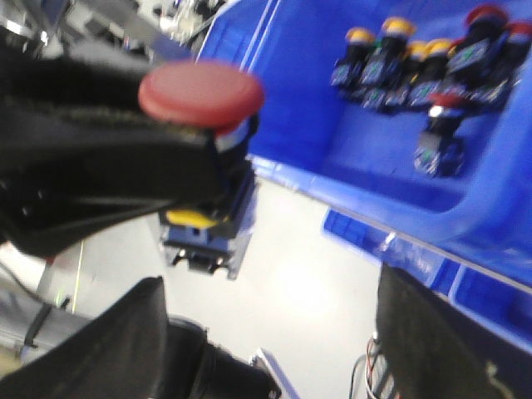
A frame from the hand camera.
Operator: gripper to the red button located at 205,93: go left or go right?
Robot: left
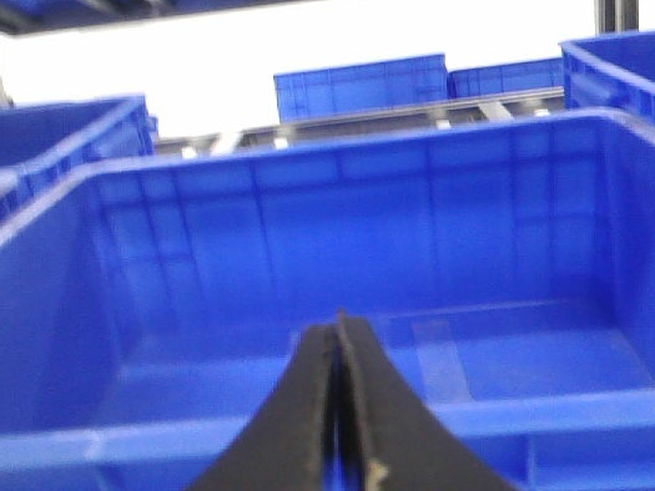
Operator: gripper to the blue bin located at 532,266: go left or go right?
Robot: right
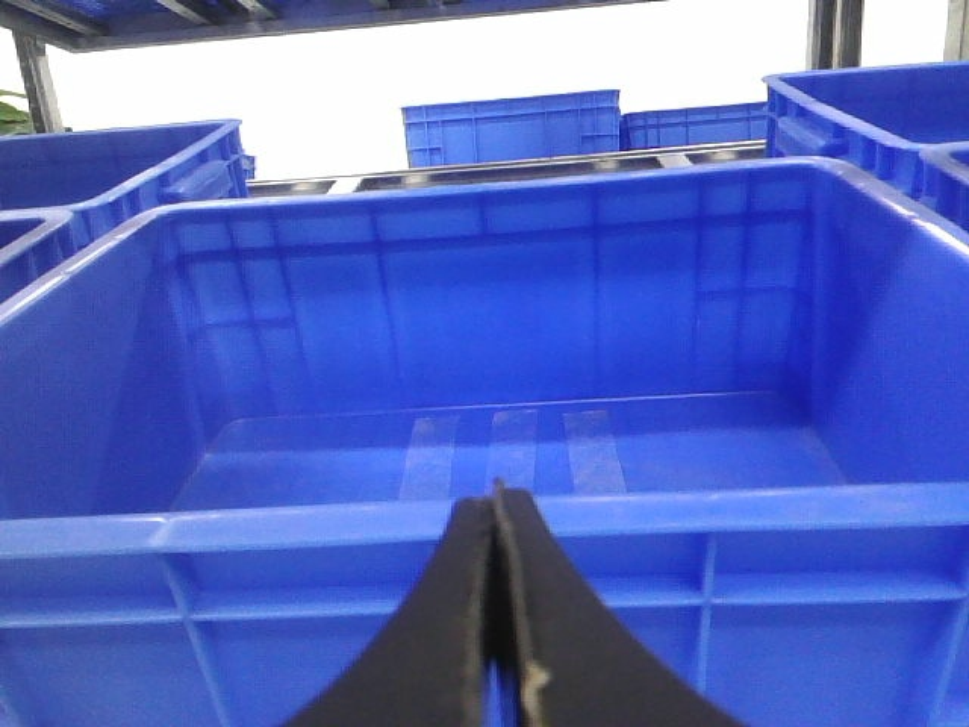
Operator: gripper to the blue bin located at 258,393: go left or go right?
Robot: left
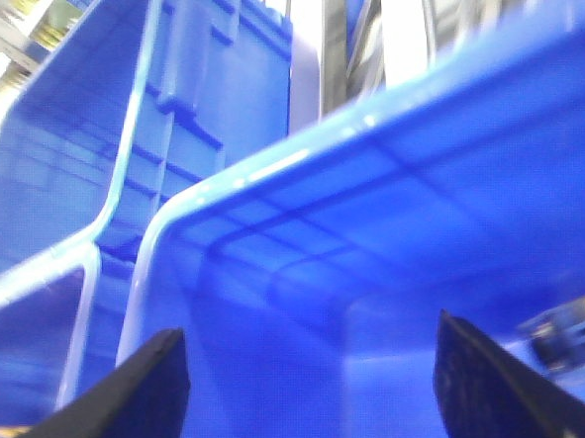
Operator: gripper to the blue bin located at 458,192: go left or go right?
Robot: right
